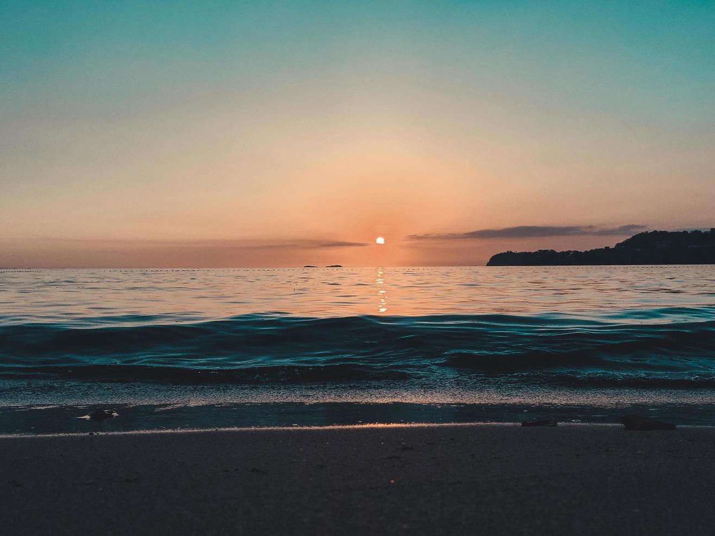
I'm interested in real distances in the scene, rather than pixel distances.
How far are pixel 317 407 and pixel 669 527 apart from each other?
4638 mm

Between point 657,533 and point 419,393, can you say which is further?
point 419,393

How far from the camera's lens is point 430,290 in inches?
1404

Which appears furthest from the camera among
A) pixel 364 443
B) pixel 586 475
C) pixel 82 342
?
pixel 82 342

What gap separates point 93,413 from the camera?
6.51 m

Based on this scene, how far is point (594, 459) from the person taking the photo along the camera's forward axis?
4.24 m

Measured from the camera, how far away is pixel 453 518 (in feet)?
10.0

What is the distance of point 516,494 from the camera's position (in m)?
3.44

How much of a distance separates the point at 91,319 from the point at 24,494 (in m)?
14.3

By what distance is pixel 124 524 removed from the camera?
312 centimetres

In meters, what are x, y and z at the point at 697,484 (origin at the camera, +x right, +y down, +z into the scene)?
(2.29, 1.46, 3.64)

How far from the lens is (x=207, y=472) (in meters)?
4.06

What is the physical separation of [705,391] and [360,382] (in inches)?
202

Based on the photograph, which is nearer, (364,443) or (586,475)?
(586,475)

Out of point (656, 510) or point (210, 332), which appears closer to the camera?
point (656, 510)

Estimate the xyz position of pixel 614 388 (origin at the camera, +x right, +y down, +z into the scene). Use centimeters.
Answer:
(392, 184, 830)

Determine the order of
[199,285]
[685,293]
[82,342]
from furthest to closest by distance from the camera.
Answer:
[199,285] → [685,293] → [82,342]

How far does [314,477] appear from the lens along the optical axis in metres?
3.89

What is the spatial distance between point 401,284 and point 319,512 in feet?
150

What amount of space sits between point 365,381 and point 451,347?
379cm

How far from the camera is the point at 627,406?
6.89 meters

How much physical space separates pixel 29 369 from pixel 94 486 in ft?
24.4

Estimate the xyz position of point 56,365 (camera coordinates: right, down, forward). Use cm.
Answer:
(-556, 181, 1044)
